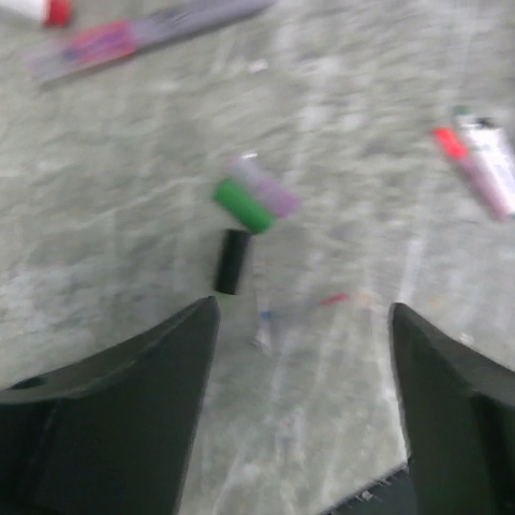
The green cap at <240, 204> is located 2.8 inches from the end effector's fingertips.
The distance from the fingertips to the short black cap at <232, 261> is 2.4 inches.
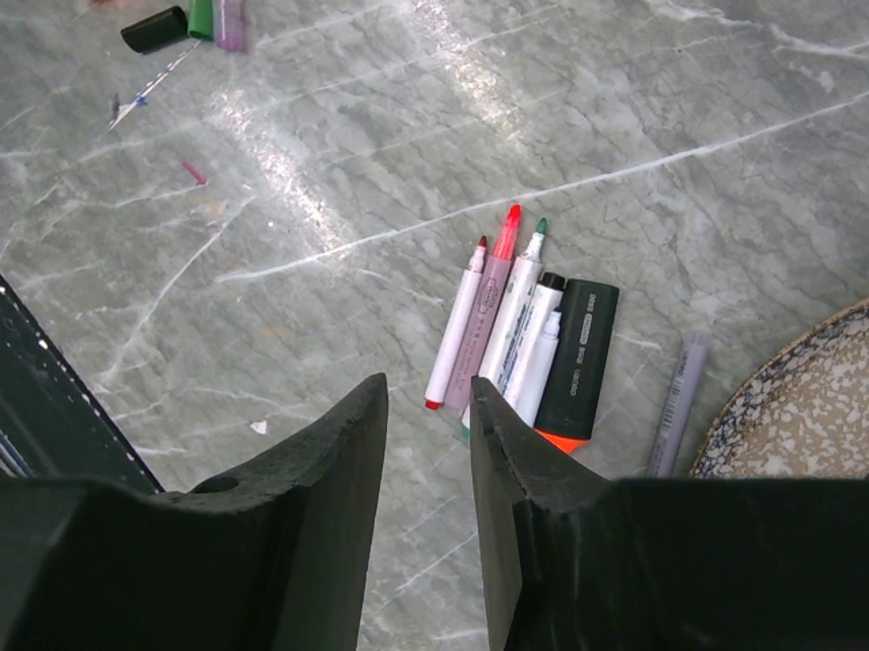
The fat black marker at <576, 357> is located 4.6 inches from the end effector's fingertips.
The distance from the fingertips to the speckled plate at <801, 393> is 7.4 inches.
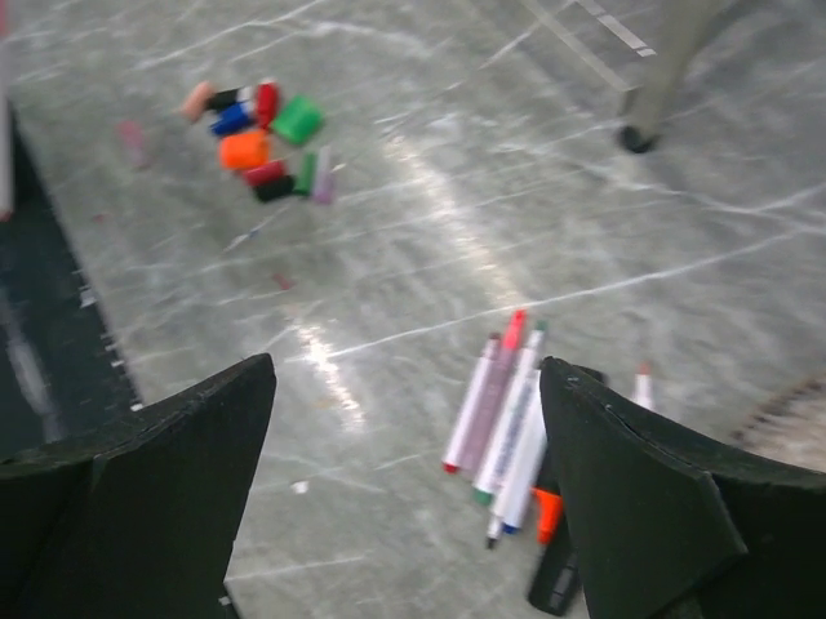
The loose caps at <260, 137> is located 11.3 inches from the end effector's fingertips.
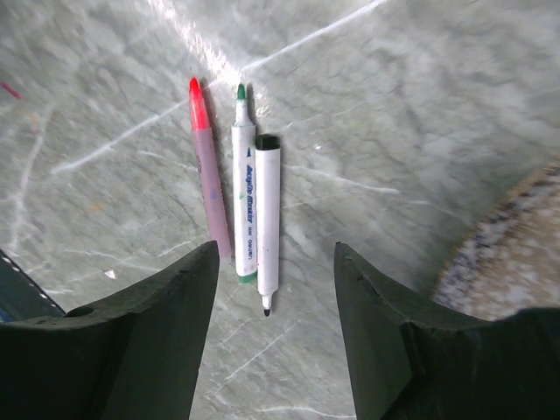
The pink pen at <209, 175> is located 2.6 inches from the end effector's fingertips.
